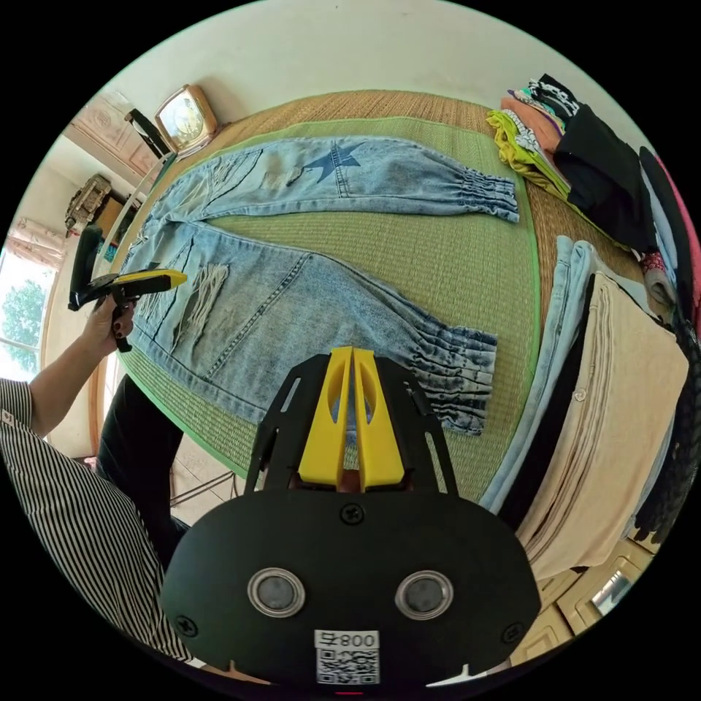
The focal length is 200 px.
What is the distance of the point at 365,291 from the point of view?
0.690ft

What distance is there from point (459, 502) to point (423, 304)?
197 mm

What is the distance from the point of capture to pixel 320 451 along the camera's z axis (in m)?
0.066

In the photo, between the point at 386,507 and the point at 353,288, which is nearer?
the point at 386,507

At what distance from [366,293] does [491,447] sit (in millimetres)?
211

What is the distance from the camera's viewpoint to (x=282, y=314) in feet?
0.777

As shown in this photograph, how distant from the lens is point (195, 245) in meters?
0.306

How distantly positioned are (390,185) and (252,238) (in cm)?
22.2

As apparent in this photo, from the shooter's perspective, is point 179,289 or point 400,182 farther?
point 179,289

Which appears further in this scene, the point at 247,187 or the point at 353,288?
the point at 247,187

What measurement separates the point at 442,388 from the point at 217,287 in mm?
335

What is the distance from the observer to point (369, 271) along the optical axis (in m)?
0.227

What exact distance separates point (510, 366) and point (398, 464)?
0.650 feet

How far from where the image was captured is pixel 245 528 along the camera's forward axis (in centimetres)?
3.9

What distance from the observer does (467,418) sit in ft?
0.586

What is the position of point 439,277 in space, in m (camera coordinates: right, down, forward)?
(0.102, -0.090, 0.209)

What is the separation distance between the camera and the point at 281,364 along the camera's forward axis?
0.748 ft

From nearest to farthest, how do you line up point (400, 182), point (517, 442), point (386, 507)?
point (386, 507)
point (517, 442)
point (400, 182)

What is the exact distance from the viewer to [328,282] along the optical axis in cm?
22.5

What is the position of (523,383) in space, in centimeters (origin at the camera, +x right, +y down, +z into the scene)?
(19.1, 2.9, 17.5)

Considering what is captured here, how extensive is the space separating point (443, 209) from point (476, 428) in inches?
10.73

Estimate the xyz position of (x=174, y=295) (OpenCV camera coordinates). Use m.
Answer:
(-0.332, -0.118, 0.299)

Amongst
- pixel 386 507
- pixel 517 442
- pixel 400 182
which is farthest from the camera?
pixel 400 182
